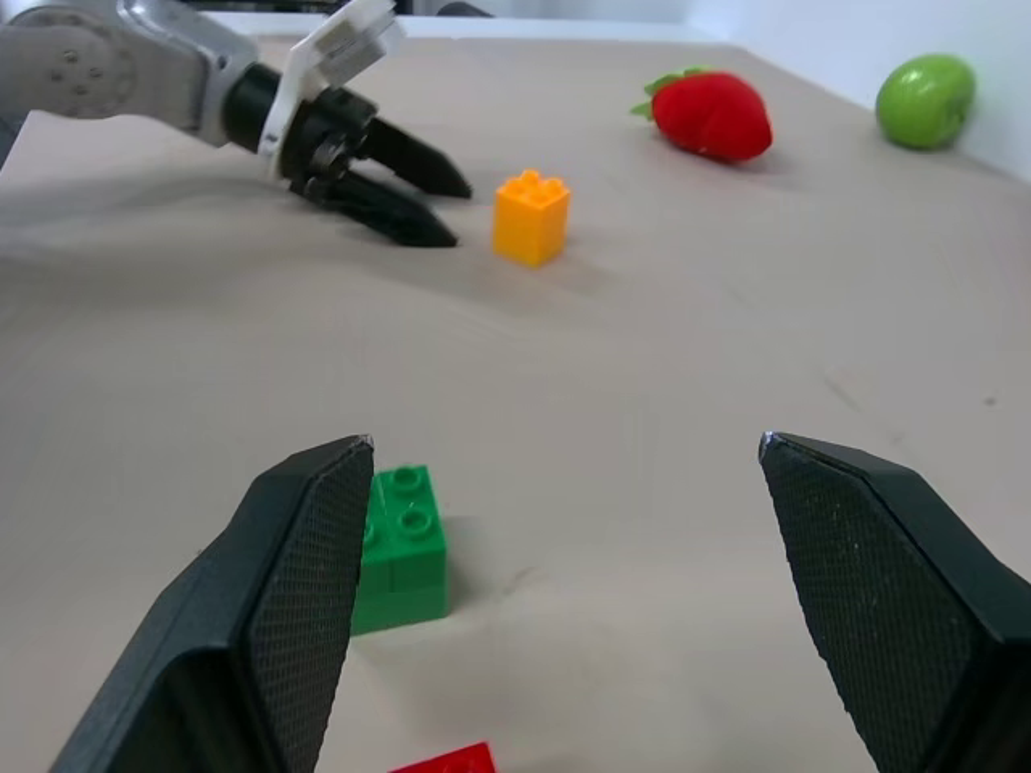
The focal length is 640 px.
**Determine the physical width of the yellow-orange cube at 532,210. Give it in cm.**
4.0 cm, roughly.

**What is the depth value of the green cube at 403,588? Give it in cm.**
It's about 17.6 cm away.

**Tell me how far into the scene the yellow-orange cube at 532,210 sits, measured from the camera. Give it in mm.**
Depth: 337 mm.

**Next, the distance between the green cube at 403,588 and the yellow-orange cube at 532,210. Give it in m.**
It's about 0.223 m.

